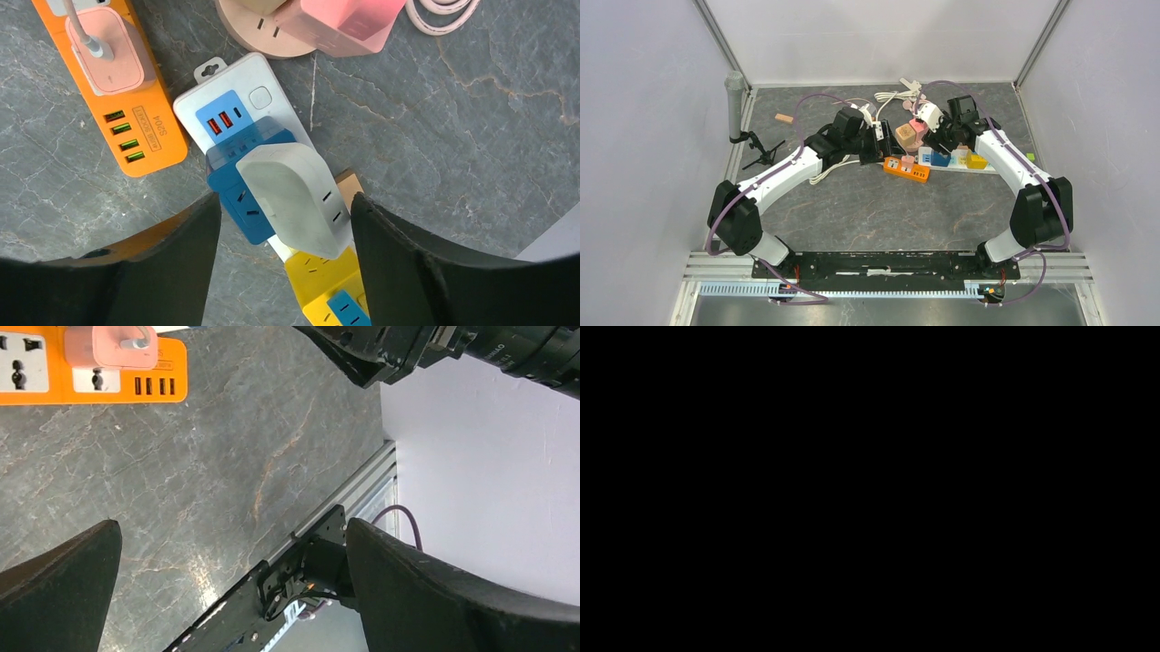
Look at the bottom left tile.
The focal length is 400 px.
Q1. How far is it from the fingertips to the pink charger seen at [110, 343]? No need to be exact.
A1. 14 cm.

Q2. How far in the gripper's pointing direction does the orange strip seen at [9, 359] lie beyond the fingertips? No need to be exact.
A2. 12 cm.

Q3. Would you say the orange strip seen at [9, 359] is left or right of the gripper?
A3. Left.

